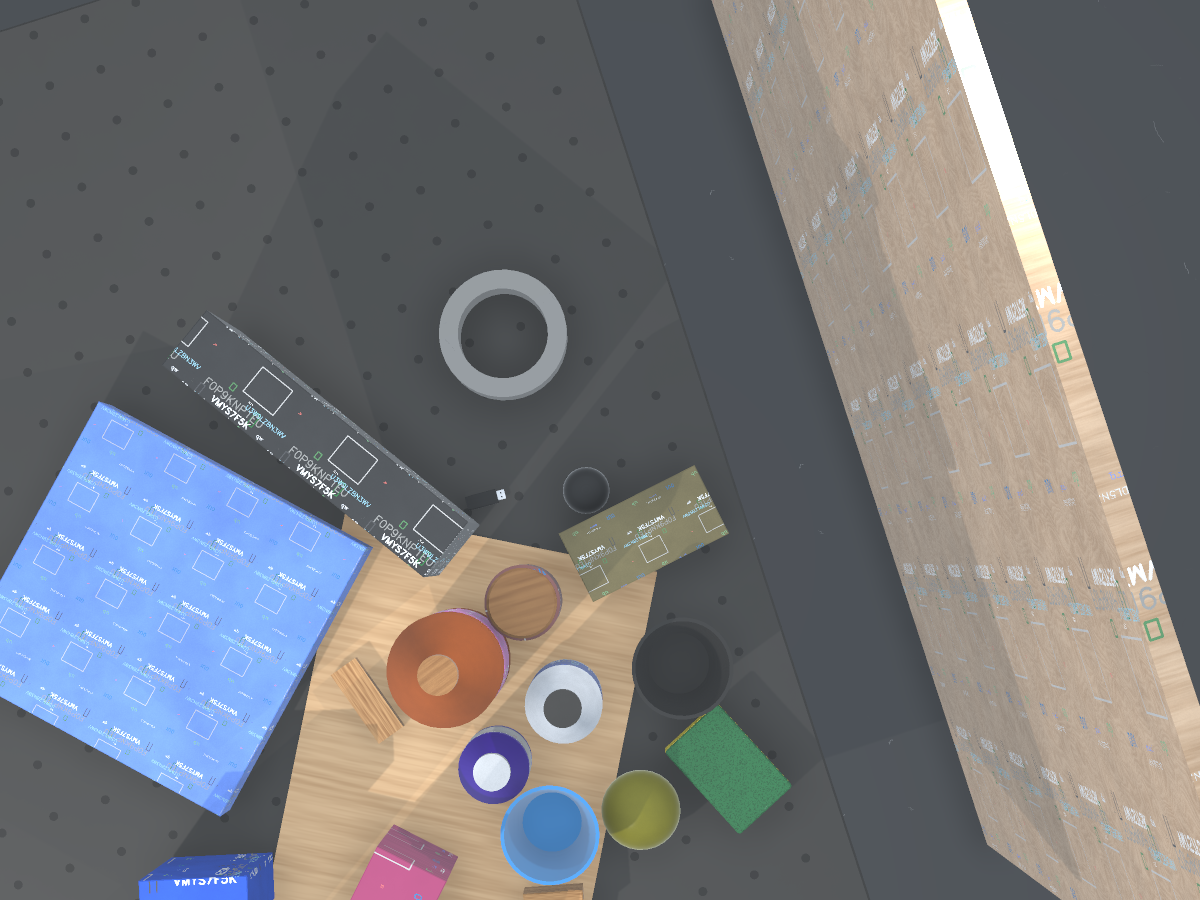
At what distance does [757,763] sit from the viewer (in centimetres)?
224.1

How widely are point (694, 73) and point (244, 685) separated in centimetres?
122.7

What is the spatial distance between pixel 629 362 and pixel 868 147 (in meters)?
0.281

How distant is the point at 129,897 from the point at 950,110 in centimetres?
98.3

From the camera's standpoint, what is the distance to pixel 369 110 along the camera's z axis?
229.9cm

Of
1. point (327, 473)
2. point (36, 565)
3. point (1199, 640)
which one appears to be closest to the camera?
point (327, 473)

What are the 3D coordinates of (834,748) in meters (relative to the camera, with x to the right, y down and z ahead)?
(0.277, 0.353, 3.145)

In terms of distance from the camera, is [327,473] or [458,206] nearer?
[327,473]

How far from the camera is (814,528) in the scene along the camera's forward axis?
315.5 centimetres

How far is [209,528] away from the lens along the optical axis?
7.290 ft

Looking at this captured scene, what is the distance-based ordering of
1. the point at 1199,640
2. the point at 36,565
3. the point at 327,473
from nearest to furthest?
the point at 327,473 < the point at 36,565 < the point at 1199,640

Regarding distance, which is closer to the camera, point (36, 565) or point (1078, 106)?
point (36, 565)

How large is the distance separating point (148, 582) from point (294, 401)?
9.59 inches

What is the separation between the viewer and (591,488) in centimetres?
224.7

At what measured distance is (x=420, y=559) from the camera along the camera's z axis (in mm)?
2080

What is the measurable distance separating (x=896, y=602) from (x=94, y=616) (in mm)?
1212

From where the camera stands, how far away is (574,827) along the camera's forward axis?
226.9cm

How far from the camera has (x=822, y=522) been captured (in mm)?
3155

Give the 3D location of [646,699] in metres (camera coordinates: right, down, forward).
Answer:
(0.038, 0.203, 2.169)

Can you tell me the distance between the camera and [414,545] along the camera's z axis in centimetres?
208.0

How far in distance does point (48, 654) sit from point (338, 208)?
45.2cm

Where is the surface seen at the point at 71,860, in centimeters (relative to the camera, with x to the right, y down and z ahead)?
(-45.2, 35.1, 227.3)
